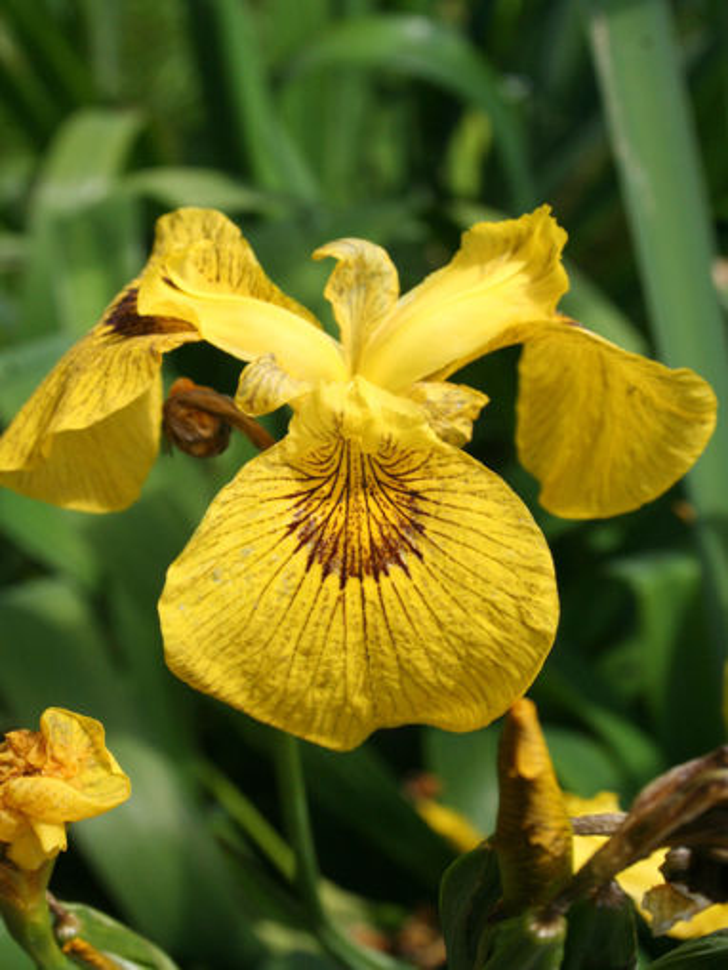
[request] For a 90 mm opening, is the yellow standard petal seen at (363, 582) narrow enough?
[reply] Yes
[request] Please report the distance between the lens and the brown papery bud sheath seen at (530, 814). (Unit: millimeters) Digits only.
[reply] 182
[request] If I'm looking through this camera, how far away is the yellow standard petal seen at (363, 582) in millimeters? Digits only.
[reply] 202
